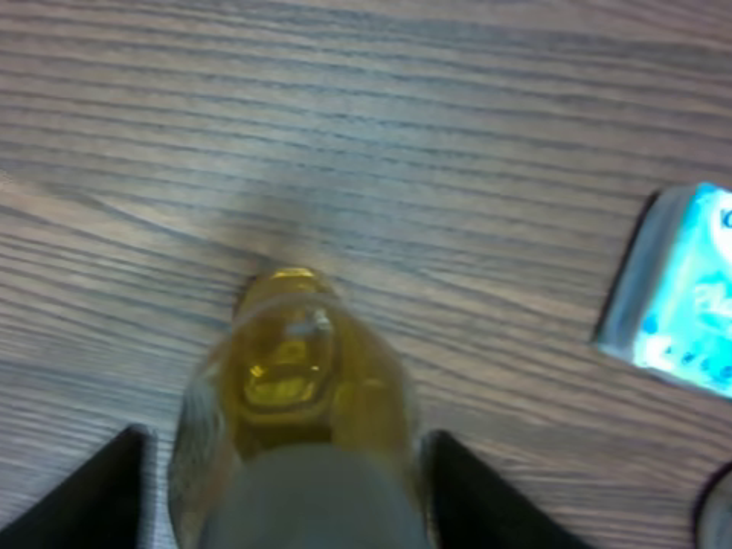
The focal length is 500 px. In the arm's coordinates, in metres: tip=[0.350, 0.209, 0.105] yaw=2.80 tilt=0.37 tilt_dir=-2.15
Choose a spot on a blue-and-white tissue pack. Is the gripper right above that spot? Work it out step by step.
Blue-and-white tissue pack: at (703, 284)
Spot straight below the gripper: (277, 337)
Error right in the picture ≈ 0.161 m
Error up in the picture ≈ 0.023 m
Picture right, in the arm's axes = (cos(yaw), sin(yaw)) = (cos(2.80), sin(2.80)) = (-0.942, 0.335)
Picture up, in the arm's axes = (-sin(yaw), cos(yaw)) = (-0.335, -0.942)
Move = error right × picture right + error up × picture up = 0.161 × (-0.942, 0.335) + 0.023 × (-0.335, -0.942) = (-0.159, 0.032) m
Goal = tip + move = (0.350, 0.209) + (-0.159, 0.032) = (0.191, 0.241) m
Distance to move = √((-0.159)² + 0.032²) = 0.162 m
Lined up (within 0.02 m)? 0.162 ≥ 0.02, so no
